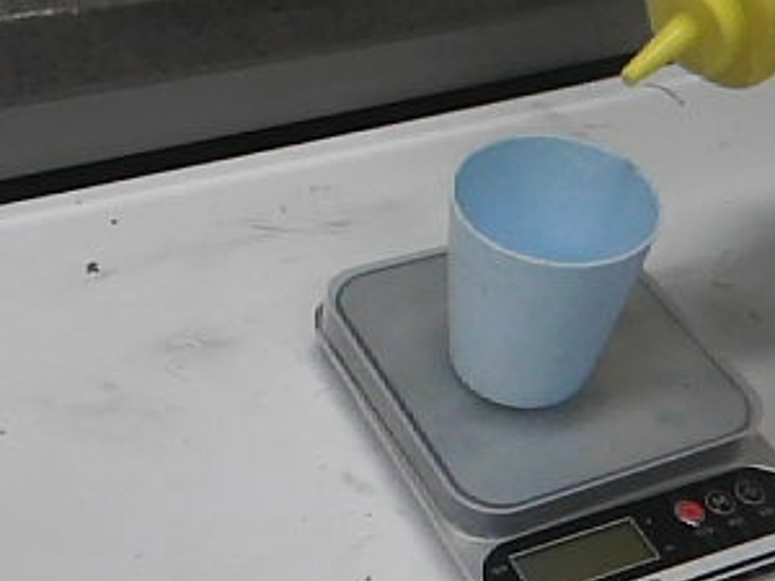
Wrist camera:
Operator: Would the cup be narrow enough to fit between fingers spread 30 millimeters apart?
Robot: No
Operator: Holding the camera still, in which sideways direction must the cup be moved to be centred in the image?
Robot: left
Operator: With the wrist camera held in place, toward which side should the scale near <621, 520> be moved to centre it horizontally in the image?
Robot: left
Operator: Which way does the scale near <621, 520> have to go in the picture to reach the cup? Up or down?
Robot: up
